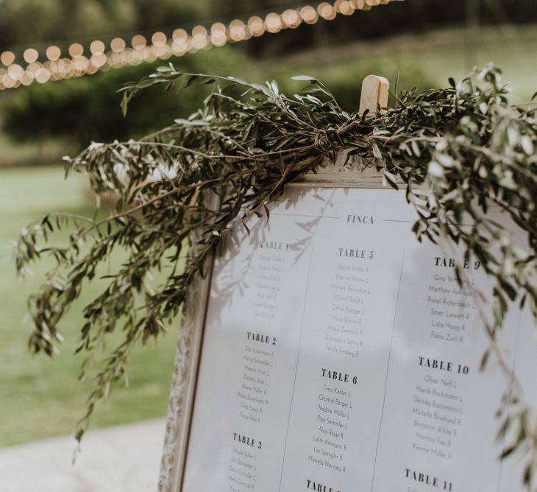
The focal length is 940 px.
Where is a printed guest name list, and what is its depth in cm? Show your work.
Position in the image: (342, 357)
Edge pixels: (271, 210), (413, 490)
Size in the image = sqrt((413 - 271)**2 + (490 - 210)**2) = 314 px
Physical size ~ 48.4 cm
Distance from the camera = focal length * physical size / size in the image = 940 * 48.4 / 314 = 144.9 cm
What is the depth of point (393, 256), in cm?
141.1
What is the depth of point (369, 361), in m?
1.41
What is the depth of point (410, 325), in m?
1.38
